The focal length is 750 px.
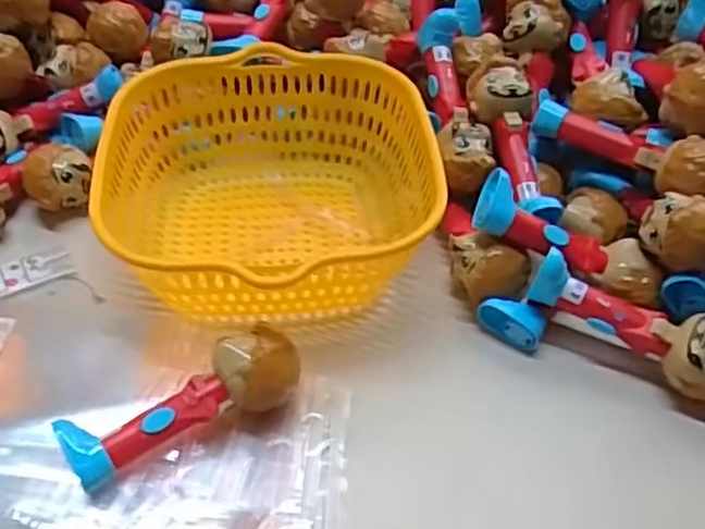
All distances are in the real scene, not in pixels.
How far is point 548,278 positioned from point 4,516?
0.995ft

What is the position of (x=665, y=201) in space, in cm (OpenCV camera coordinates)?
(17.8, -3.6, 42.7)

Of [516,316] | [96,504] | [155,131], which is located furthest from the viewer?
[155,131]

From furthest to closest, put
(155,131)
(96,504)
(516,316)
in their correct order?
1. (155,131)
2. (516,316)
3. (96,504)

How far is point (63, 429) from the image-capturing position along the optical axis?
0.356 metres

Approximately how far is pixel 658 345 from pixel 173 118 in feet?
1.110

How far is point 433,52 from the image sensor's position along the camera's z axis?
1.696ft

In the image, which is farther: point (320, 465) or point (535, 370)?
point (535, 370)

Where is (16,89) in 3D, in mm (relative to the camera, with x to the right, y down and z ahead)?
(-241, -125, 538)

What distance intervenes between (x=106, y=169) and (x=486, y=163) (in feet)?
0.750

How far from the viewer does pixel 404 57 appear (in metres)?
0.541

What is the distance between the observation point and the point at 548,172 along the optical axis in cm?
48.4

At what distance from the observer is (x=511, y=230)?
1.427 feet

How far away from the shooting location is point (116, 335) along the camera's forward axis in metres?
0.470

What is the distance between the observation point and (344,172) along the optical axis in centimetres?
54.1

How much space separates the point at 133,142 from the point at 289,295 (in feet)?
0.509

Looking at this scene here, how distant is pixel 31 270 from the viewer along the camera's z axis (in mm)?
472

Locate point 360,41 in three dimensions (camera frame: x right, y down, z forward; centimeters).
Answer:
(0.6, -15.3, 51.7)

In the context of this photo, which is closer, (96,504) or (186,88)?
(96,504)

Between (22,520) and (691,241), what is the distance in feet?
1.206

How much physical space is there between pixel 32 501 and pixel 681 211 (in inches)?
14.46

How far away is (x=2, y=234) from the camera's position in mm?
493

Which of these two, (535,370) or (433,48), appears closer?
(535,370)
